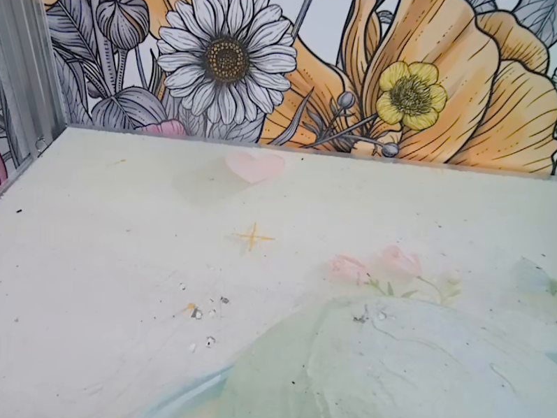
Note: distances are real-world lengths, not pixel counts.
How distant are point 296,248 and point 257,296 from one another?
5.2 centimetres

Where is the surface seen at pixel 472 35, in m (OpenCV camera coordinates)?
(0.153, -0.128, 0.415)

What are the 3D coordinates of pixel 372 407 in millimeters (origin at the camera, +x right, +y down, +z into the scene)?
(45, 92, 233)

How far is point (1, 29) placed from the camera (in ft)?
1.341

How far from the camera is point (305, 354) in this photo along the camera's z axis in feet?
0.832

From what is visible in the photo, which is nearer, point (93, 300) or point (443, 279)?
point (93, 300)

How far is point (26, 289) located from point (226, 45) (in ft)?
0.885

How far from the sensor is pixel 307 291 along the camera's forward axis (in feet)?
0.959

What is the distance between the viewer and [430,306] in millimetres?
293

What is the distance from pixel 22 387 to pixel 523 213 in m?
0.361

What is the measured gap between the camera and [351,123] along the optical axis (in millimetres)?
463

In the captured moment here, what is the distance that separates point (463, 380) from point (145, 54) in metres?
0.369

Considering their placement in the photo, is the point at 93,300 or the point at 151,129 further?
the point at 151,129

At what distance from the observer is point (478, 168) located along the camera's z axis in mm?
471

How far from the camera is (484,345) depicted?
0.272 m

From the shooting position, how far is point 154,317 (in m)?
0.263

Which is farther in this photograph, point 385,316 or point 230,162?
point 230,162

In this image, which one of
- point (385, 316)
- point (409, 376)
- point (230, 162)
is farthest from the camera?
point (230, 162)

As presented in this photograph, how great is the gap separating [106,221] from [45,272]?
58 mm

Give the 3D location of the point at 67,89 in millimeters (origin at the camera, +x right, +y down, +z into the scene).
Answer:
(-218, -114, 472)

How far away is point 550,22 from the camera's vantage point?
0.405 m

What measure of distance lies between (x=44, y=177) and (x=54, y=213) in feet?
0.169

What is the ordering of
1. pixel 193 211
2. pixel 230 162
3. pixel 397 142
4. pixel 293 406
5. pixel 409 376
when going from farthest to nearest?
pixel 397 142 → pixel 230 162 → pixel 193 211 → pixel 409 376 → pixel 293 406
